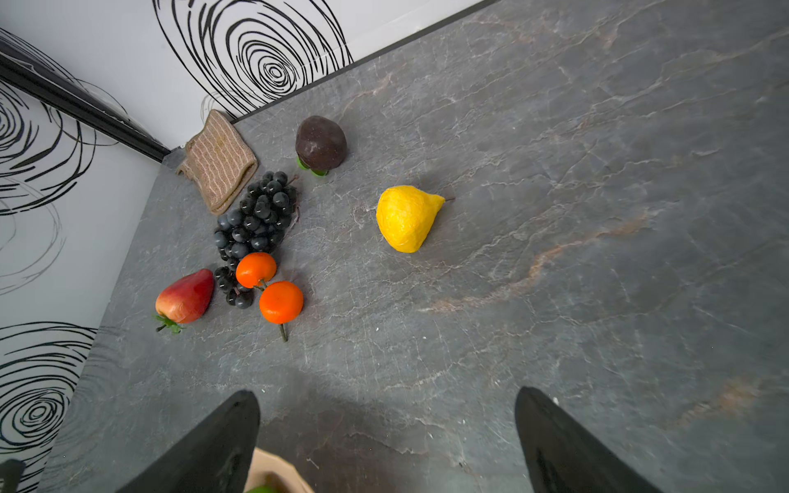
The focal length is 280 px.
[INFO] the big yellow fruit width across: 4.9 cm.
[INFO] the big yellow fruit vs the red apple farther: The red apple.
